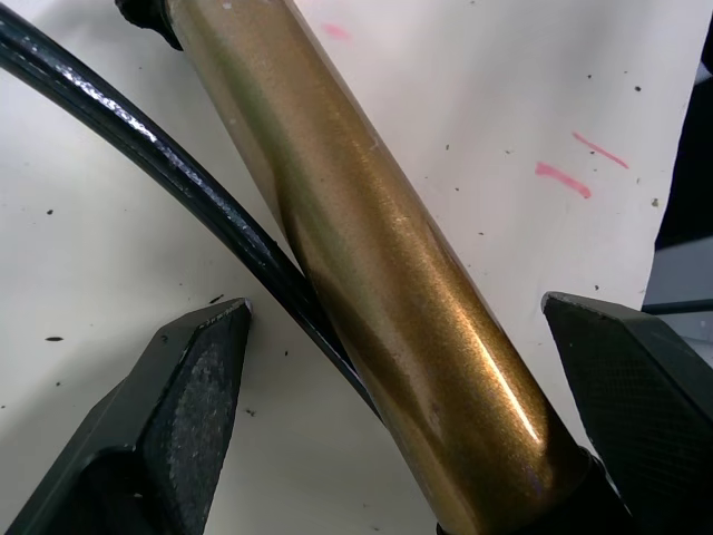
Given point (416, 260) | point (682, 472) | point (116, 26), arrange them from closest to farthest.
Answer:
point (682, 472), point (416, 260), point (116, 26)

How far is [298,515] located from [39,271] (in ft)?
0.250

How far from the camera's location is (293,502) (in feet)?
0.289

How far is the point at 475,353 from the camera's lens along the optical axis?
0.247 feet

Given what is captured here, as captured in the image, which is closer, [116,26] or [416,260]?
[416,260]

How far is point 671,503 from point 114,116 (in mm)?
110

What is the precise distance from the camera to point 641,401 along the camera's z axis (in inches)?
2.73

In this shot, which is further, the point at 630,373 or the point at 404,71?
the point at 404,71

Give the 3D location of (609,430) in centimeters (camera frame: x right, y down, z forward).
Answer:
(4.6, 3.0, 7.9)

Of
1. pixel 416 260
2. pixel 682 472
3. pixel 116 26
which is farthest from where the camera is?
pixel 116 26

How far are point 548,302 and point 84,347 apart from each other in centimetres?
10.4

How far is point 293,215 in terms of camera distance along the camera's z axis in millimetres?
88

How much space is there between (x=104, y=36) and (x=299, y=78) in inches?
2.40

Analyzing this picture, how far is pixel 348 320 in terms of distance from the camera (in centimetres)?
8.3

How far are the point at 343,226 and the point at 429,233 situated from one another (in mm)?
17

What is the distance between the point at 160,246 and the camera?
10.2 centimetres

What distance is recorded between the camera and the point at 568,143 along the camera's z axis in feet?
0.502

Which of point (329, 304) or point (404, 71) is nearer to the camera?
point (329, 304)

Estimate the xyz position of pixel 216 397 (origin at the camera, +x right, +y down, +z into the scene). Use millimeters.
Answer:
(-25, 23, 78)

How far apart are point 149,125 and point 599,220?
13.6 centimetres

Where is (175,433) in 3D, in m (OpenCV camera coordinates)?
(-0.026, 0.024, 0.063)

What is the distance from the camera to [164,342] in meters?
0.073

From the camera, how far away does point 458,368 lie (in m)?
0.074
